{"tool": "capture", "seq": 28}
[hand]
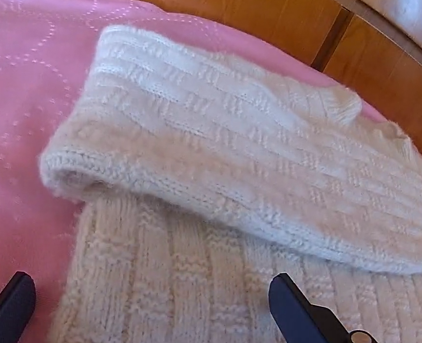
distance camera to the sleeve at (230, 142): 7 inches
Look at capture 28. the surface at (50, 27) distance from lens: 9 inches
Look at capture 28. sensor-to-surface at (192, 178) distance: 5 inches
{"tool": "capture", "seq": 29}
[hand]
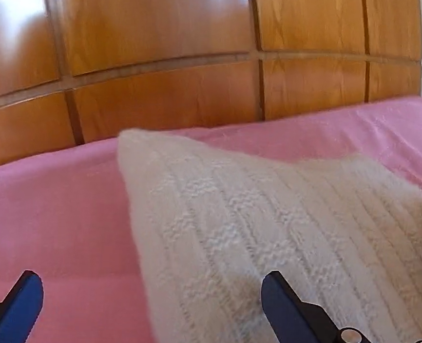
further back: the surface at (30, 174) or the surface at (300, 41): the surface at (300, 41)
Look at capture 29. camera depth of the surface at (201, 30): 21 inches
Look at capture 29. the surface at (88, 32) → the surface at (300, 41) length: 18 inches
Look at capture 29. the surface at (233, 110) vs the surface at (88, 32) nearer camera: the surface at (88, 32)
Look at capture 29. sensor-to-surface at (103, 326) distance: 7 inches
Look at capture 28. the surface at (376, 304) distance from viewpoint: 6 inches
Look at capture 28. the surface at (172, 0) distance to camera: 15 inches
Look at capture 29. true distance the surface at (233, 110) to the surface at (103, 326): 20 inches
